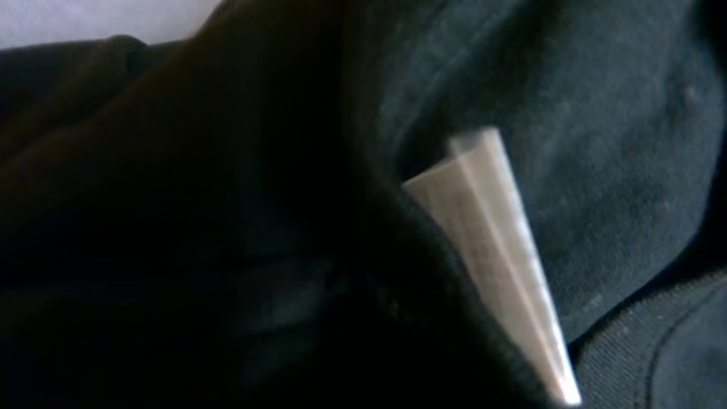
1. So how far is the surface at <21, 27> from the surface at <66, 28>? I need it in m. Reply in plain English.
Roughly 0.016 m.
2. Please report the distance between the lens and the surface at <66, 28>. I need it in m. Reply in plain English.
That's 0.167 m.
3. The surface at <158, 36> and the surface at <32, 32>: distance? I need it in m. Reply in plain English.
0.050 m
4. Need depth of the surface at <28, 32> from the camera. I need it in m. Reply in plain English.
Looks like 0.162 m.
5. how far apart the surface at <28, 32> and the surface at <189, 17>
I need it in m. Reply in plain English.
Roughly 0.067 m.
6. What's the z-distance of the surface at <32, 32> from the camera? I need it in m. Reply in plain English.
I'd say 0.163 m.
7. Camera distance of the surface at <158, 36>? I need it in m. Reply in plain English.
The depth is 0.178 m.
